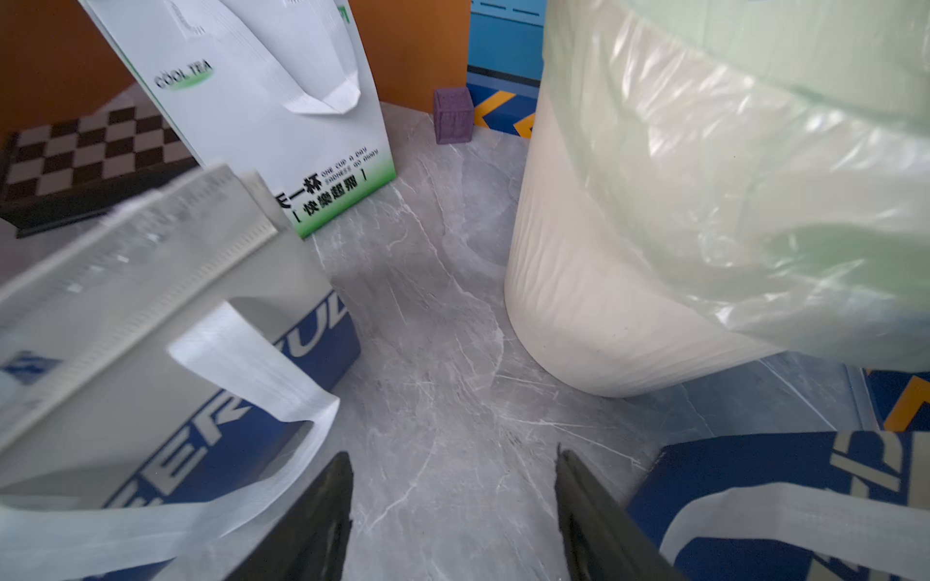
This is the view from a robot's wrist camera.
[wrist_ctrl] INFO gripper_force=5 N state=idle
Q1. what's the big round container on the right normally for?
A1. It's a bin, normally used for holding rubbish.

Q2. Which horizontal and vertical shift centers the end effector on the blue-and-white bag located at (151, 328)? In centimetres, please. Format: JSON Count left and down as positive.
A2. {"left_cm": 10.9, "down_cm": -2.3}

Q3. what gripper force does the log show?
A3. 5 N

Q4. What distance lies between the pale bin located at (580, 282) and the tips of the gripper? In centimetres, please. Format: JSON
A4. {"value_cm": 15.6}

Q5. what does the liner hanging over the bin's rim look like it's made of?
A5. It looks like thin, translucent plastic film.

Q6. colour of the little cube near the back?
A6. dark purple

